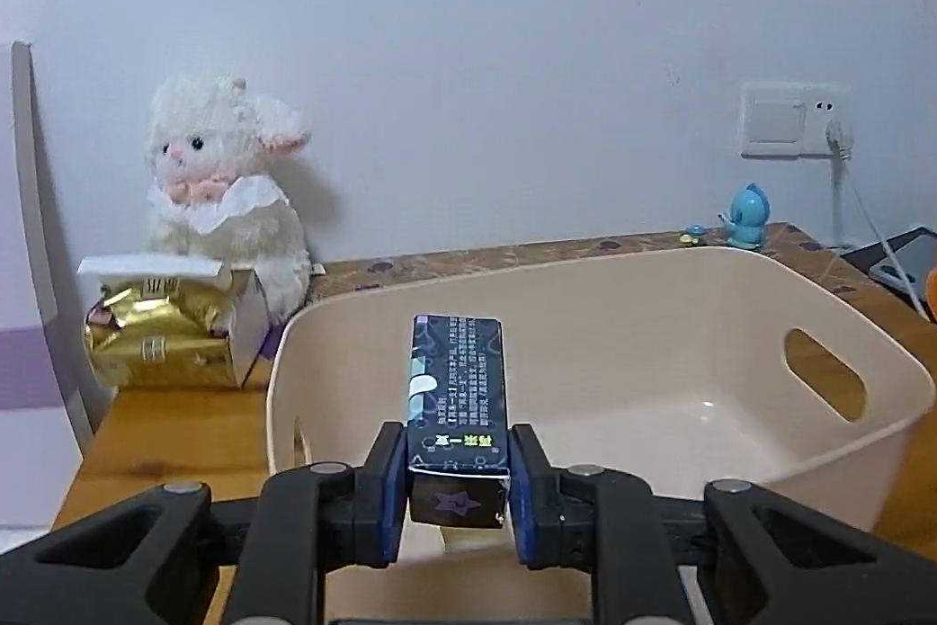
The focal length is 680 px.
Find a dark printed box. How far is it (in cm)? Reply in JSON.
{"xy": [459, 412], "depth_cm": 14.5}
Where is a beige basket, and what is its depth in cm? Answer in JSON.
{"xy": [899, 403], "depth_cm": 27.6}
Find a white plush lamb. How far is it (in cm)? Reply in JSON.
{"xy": [225, 178], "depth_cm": 56.4}
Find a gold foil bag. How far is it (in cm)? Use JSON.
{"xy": [153, 340], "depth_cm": 48.7}
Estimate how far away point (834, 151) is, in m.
0.75
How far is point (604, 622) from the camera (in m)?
0.06
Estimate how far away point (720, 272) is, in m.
0.41
